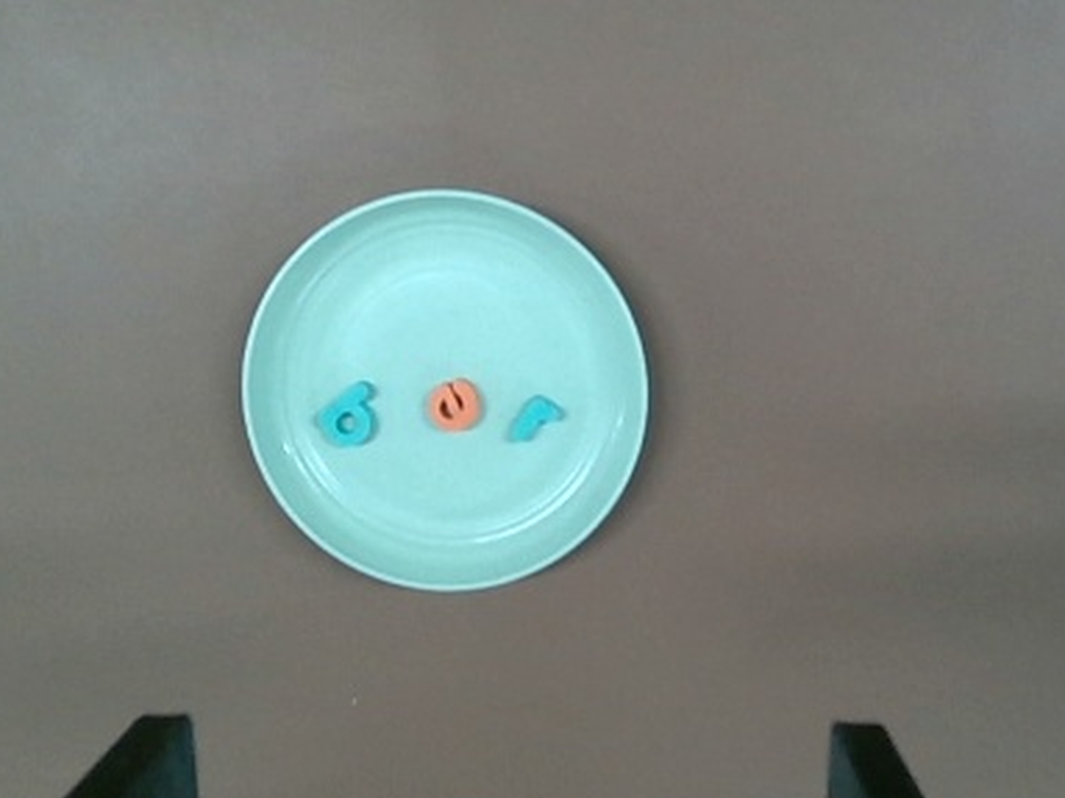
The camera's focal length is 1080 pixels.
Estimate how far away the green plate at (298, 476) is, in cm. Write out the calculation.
Real size ≈ 20.0 cm
Edges: (253, 454), (636, 327)
Size in the image = √((636 − 253)² + (454 − 327)²) = 404 px
Depth = focal length × real size ÷ size in the image = 1080 × 20.0 ÷ 404 = 53.5 cm
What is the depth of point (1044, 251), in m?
0.543
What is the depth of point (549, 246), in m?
0.528
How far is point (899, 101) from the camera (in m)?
0.534
